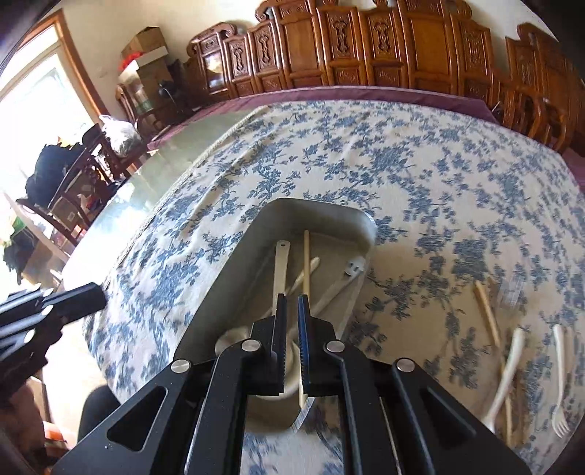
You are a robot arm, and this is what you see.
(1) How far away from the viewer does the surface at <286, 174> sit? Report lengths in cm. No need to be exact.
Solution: 36 centimeters
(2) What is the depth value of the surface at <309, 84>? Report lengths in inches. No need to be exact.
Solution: 42 inches
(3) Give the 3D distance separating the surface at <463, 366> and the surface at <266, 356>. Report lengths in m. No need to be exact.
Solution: 0.19 meters
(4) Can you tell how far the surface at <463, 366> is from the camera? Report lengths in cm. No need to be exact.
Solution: 14 centimeters
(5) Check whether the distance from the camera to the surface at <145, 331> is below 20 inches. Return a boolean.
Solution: true
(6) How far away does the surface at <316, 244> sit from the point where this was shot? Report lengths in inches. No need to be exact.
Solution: 10 inches
